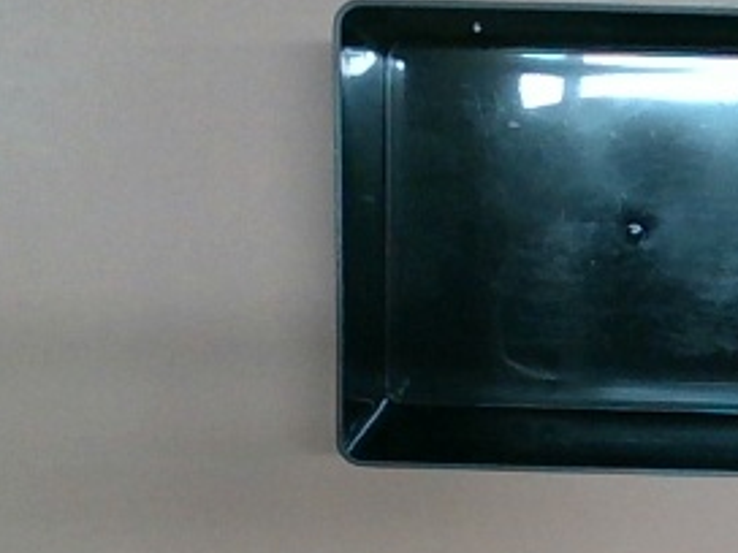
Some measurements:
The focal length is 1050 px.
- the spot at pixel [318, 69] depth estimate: 66 centimeters
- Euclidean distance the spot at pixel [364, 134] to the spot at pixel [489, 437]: 19 centimeters
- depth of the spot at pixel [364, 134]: 62 centimeters
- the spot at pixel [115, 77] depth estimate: 68 centimeters
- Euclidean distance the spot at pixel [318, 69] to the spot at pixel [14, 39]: 19 centimeters
